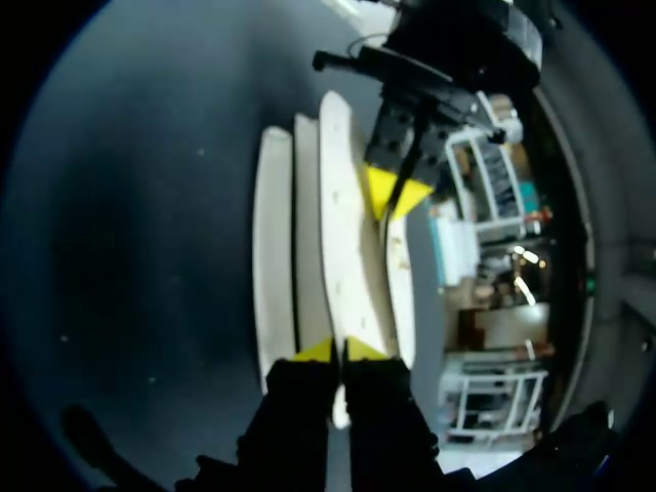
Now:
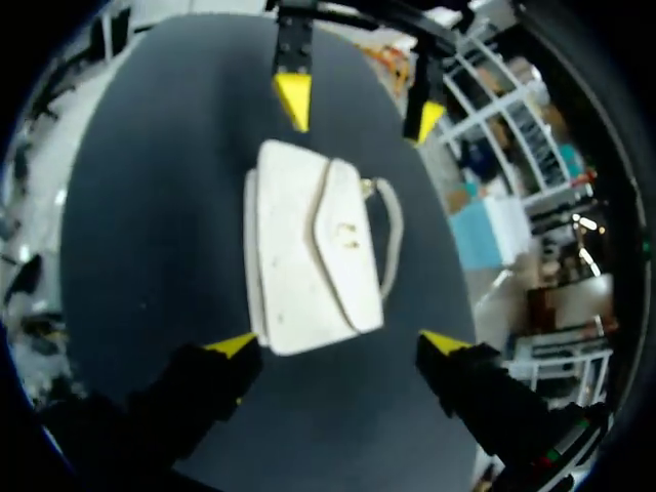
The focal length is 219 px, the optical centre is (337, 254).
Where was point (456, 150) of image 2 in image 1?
hidden
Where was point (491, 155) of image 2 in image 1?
[448, 178]
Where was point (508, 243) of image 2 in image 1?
[456, 264]
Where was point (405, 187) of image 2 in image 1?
hidden
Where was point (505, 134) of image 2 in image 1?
[468, 162]
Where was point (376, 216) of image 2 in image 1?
hidden
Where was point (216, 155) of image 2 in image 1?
[228, 89]
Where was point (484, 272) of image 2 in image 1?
hidden
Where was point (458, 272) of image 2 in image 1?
[437, 291]
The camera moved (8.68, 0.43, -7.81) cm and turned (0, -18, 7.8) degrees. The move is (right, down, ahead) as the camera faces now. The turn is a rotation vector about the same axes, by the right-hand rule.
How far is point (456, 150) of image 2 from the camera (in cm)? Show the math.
In image 1: hidden, so can't triangulate
Depth by eye ≈ 228.8 cm
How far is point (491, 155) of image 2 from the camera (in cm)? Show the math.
In image 1: (448, 178)
Lens distortion: too large to triangulate
Depth by eye ≈ 194.7 cm
